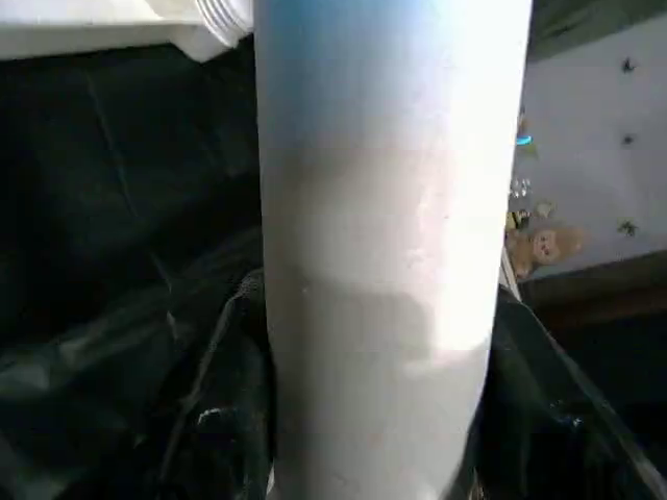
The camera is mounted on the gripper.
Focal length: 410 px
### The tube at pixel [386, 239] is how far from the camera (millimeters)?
60 mm

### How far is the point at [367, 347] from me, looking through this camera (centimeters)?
6.4 cm

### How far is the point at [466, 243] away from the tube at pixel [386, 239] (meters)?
0.013 m

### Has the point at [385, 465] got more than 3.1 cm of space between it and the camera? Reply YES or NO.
YES

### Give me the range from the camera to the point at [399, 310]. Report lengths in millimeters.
63 mm

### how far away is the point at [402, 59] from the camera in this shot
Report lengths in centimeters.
5.3 cm

